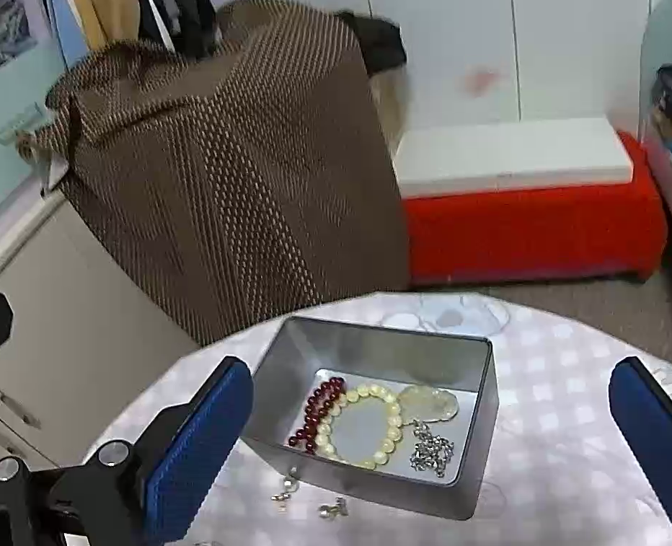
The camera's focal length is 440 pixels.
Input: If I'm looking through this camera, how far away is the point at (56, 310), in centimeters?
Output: Looks like 76.4 cm.
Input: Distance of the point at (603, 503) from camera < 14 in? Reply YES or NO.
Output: YES.
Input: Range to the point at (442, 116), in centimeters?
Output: The camera is 125.6 cm from the point at (442, 116).
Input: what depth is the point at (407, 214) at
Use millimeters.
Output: Approximately 1103 mm.
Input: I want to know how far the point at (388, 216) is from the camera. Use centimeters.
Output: 101.7 cm from the camera.
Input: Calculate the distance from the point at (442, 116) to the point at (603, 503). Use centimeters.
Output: 123.1 cm
